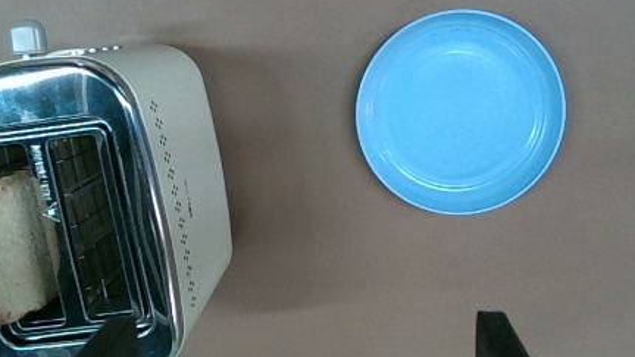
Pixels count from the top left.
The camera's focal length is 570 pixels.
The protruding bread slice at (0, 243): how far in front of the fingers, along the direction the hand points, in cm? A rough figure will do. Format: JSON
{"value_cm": 22}
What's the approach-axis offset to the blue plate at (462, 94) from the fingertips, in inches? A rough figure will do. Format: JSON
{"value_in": 16}
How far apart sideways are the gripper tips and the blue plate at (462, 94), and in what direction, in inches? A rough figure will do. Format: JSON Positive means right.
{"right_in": 5}
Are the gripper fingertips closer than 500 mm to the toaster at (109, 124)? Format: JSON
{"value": true}
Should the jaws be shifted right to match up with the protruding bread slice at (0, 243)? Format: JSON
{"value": false}
